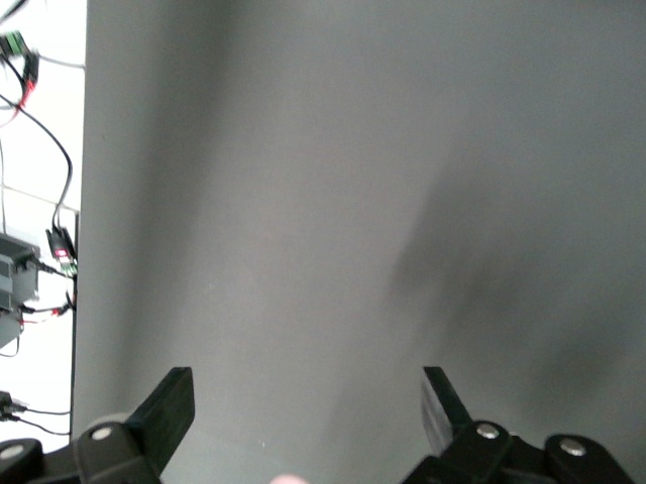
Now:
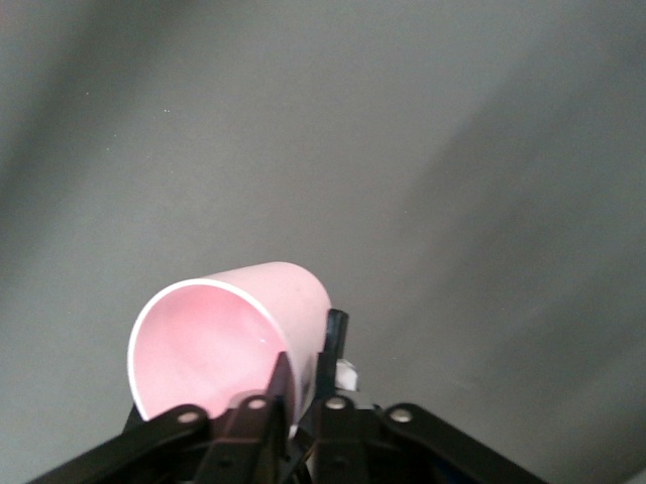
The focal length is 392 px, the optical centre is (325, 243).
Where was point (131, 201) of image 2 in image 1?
[208, 347]
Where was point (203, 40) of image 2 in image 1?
[214, 232]
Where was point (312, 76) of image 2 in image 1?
[303, 230]
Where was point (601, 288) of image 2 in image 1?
[609, 318]
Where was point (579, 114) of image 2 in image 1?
[537, 192]
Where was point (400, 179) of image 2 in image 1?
[400, 282]
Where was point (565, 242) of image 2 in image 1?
[562, 291]
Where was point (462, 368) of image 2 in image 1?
[505, 403]
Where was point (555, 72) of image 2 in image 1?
[503, 167]
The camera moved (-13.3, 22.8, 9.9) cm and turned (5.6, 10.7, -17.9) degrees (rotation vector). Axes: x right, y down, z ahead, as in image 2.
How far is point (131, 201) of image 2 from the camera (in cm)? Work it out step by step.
Match in image 1: (208, 347)
Lens distortion: small
With the camera's turn undone = (208, 347) rotated by (-5.6, -10.7, 17.9) degrees = (82, 341)
Parallax in y = 341 - 201 = 140 px
Pixels from centre = 341 - 243 = 98 px
Depth = (focal length · move down - pixels from centre · move ahead) / parallax = (392 · 22.8 - 98 · 9.9) / 140 = (8937.6 - 970.2) / 140 = 7967.4 / 140 = 56.9 cm
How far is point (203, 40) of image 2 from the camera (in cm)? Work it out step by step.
Match in image 1: (214, 232)
Lens distortion: small
With the camera's turn undone = (214, 232) rotated by (-5.6, -10.7, 17.9) degrees = (135, 222)
Parallax in y = 222 - 40 = 182 px
Pixels from centre = 222 - 243 = -21 px
Depth = (focal length · move down - pixels from centre · move ahead) / parallax = (392 · 22.8 - (-21) · 9.9) / 182 = (8937.6 - (-207.9)) / 182 = 9145.5 / 182 = 50.2 cm
